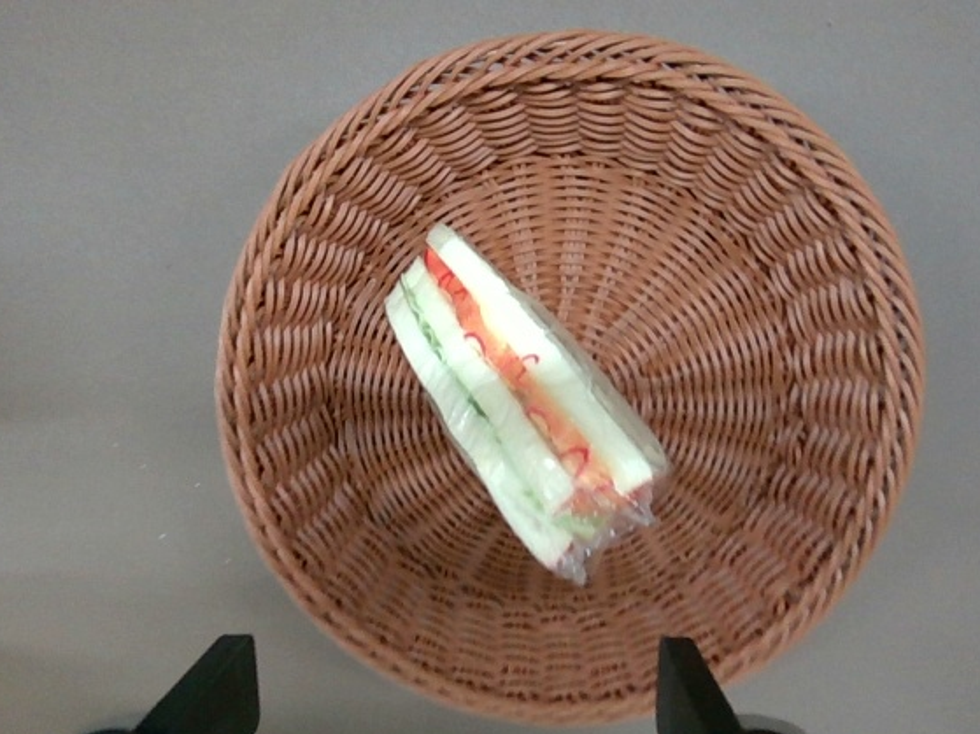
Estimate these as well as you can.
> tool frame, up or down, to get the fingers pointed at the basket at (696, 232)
Up.
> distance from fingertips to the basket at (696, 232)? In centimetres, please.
~22.0 cm.
